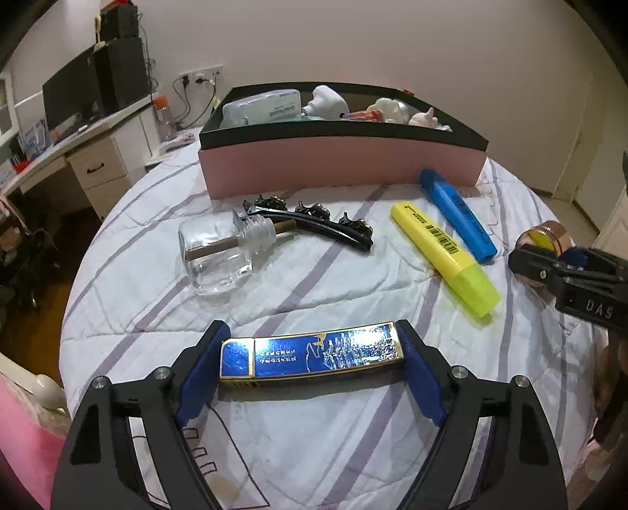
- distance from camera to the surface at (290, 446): 7.6 cm
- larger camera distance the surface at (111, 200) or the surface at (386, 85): The surface at (386, 85)
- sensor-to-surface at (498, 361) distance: 9.6 cm
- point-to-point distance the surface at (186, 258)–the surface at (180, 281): 1.5 cm
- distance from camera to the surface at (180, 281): 13.1 cm
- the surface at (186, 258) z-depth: 12.8 cm
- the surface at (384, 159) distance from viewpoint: 18.8 cm
